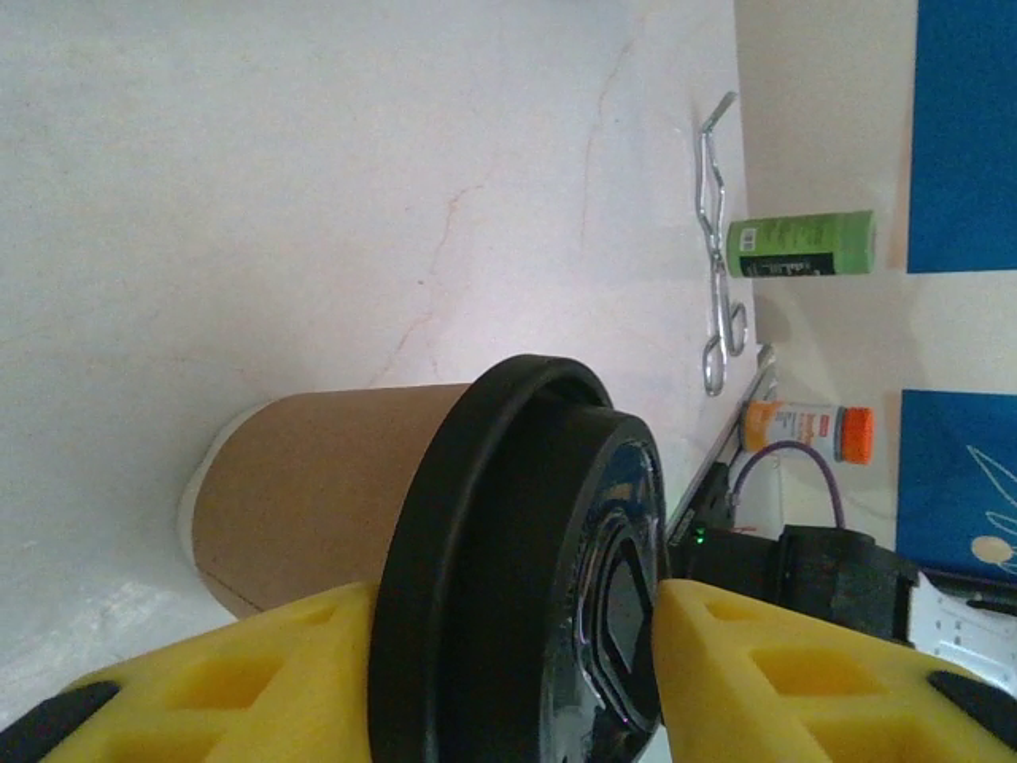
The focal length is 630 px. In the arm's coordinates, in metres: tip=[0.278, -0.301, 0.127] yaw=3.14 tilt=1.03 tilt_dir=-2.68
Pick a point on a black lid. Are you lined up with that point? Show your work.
Black lid: pixel (525, 568)
Going straight down, the gripper lands at: (337, 563)
Offset right in the picture ≈ -0.006 m (as if seen from straight overhead; perspective puts the point's pixel right of the landing spot)
Offset up in the picture ≈ 0.009 m
Picture right, in the arm's axes = (cos(yaw), sin(yaw)) = (cos(3.14), sin(3.14)) = (-1.000, 0.002)
Picture up, in the arm's axes = (-sin(yaw), cos(yaw)) = (-0.002, -1.000)
Move = offset right × picture right + offset up × picture up = -0.006 × (-1.000, 0.002) + 0.009 × (-0.002, -1.000) = (0.006, -0.009) m
Target = tip + move = (0.278, -0.301) + (0.006, -0.009) = (0.284, -0.310) m
Distance to move = √(0.006² + (-0.009)²) = 0.011 m
Lined up (within 0.02 m)? 0.011 < 0.02, so yes
